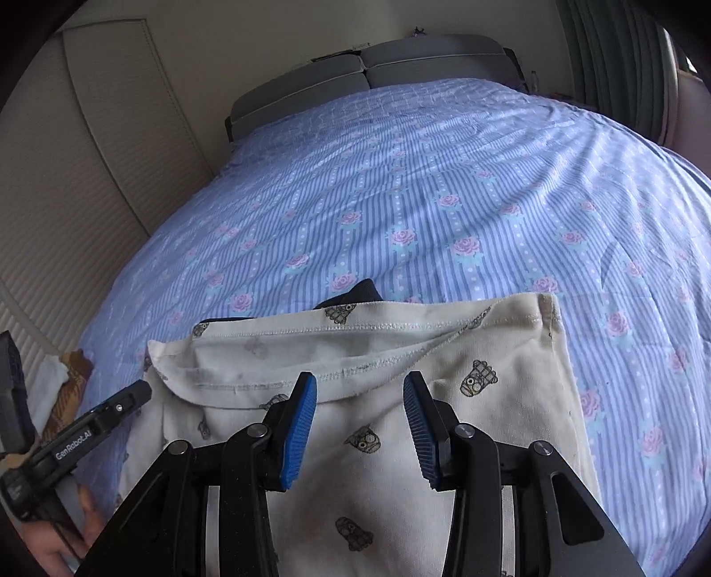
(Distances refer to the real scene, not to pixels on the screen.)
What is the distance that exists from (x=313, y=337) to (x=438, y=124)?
575 mm

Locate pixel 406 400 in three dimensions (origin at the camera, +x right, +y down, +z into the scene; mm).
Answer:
(20, 40, 109)

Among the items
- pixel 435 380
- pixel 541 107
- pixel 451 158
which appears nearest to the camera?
pixel 435 380

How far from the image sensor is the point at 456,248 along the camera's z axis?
0.201 m

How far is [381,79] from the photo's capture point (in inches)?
44.46

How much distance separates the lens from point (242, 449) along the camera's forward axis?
66mm

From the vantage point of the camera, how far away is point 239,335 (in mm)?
192

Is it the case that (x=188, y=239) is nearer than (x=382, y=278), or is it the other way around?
(x=382, y=278)

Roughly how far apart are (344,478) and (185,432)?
142 millimetres

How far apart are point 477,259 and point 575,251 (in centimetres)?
9.2

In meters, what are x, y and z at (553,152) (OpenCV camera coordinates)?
(0.303, -0.239, 0.296)

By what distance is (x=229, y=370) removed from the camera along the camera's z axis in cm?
18.3

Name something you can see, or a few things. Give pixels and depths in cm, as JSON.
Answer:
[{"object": "collar", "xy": [362, 291], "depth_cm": 16.9}, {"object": "garment", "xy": [378, 337], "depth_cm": 15.5}]

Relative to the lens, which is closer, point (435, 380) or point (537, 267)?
point (435, 380)

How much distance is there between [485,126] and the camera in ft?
1.448

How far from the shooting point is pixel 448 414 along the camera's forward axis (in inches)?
3.38

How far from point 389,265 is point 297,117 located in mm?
1263

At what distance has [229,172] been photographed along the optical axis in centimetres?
100.0
